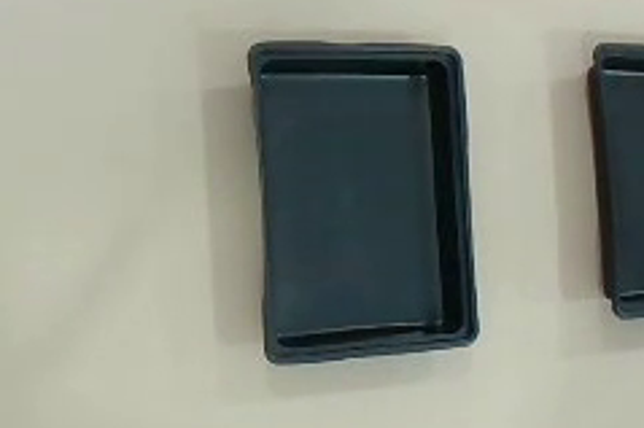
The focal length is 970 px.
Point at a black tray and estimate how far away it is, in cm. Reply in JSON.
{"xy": [359, 125], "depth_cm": 60.1}
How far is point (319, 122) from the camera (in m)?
0.592
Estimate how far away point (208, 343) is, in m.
0.585
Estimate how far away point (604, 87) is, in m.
0.627
